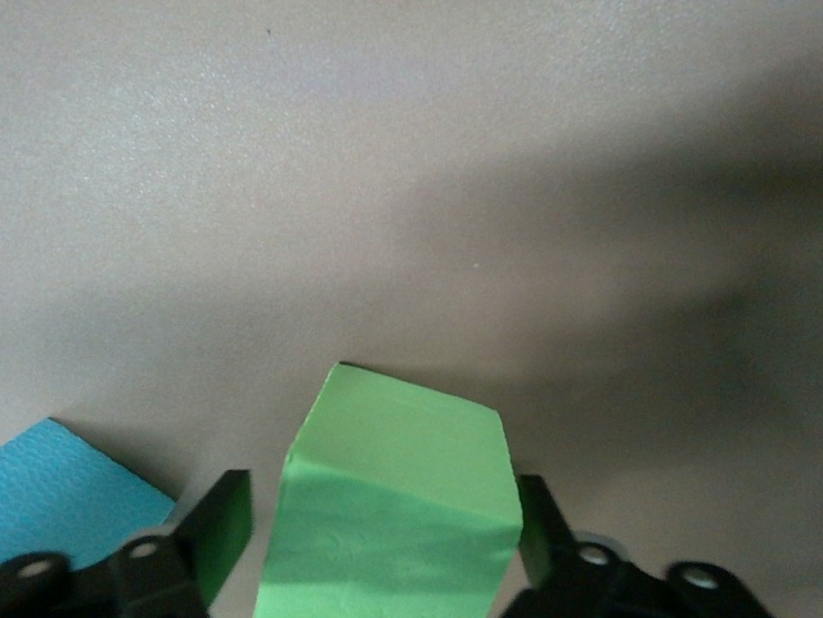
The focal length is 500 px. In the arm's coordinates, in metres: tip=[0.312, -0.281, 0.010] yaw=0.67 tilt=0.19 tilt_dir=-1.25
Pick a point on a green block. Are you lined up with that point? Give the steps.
Green block: pixel (399, 496)
Where the gripper would land: (384, 503)
Gap right in the image ≈ 0.010 m
Gap up in the image ≈ 0.033 m
Image right, in the arm's axes = (cos(yaw), sin(yaw)) = (cos(0.67), sin(0.67)) = (0.784, 0.621)
Image up, in the arm's axes = (-sin(yaw), cos(yaw)) = (-0.621, 0.784)
Move = gap right × image right + gap up × image up = 0.010 × (0.784, 0.621) + 0.033 × (-0.621, 0.784) = (-0.013, 0.032) m
Target = tip + move = (0.312, -0.281) + (-0.013, 0.032) = (0.299, -0.249) m
Distance to move = √((-0.013)² + 0.032²) = 0.035 m
Lined up (within 0.02 m)? 0.035 ≥ 0.02, so no
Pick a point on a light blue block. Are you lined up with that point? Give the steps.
Light blue block: pixel (64, 496)
Where the gripper would land: (384, 503)
Gap right in the image ≈ -0.105 m
Gap up in the image ≈ 0.004 m
Image right, in the arm's axes = (cos(yaw), sin(yaw)) = (cos(0.67), sin(0.67)) = (0.784, 0.621)
Image up, in the arm's axes = (-sin(yaw), cos(yaw)) = (-0.621, 0.784)
Move = gap right × image right + gap up × image up = -0.105 × (0.784, 0.621) + 0.004 × (-0.621, 0.784) = (-0.085, -0.062) m
Target = tip + move = (0.312, -0.281) + (-0.085, -0.062) = (0.227, -0.343) m
Distance to move = √((-0.085)² + (-0.062)²) = 0.105 m
Lined up (within 0.02 m)? 0.105 ≥ 0.02, so no
